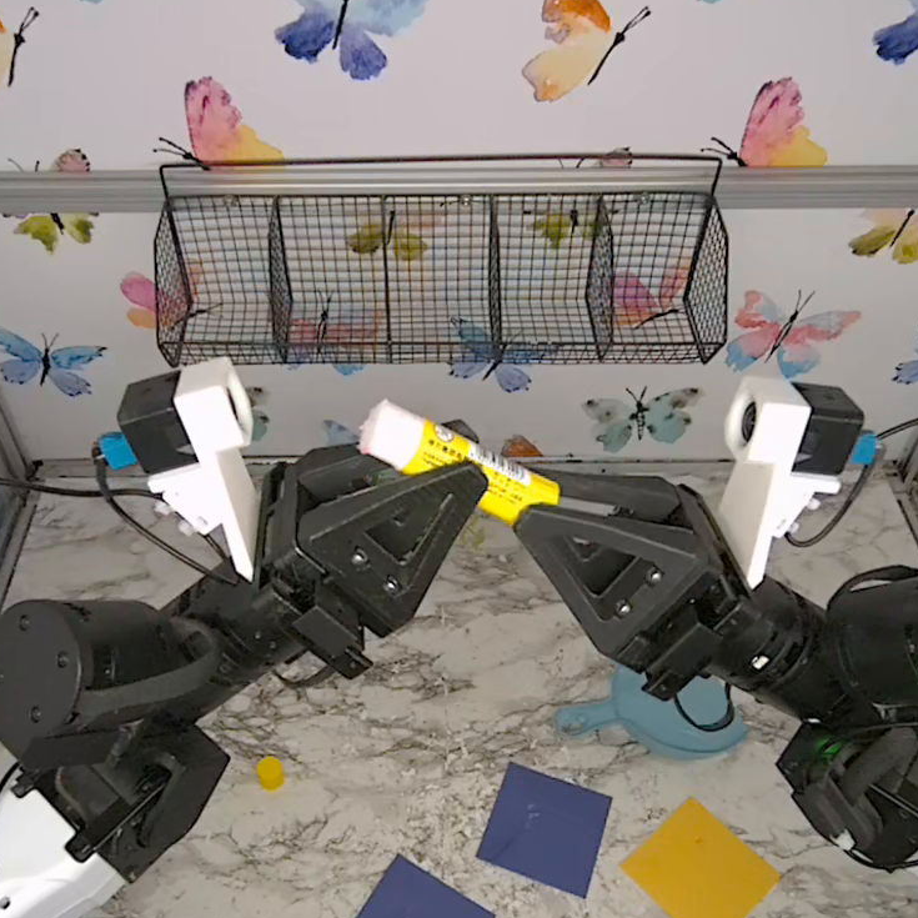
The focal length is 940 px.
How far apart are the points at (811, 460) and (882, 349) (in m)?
0.87
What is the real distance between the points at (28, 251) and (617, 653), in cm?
87.6
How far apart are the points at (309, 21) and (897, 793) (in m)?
0.80
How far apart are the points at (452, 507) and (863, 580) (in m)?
0.21
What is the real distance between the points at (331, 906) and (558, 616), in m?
0.41
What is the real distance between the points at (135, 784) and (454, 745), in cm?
56.1
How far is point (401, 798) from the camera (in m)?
0.95
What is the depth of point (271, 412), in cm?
121.9
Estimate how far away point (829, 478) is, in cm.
40.6
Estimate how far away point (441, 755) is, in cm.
97.9
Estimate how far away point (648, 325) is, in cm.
112.6
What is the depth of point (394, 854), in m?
0.91
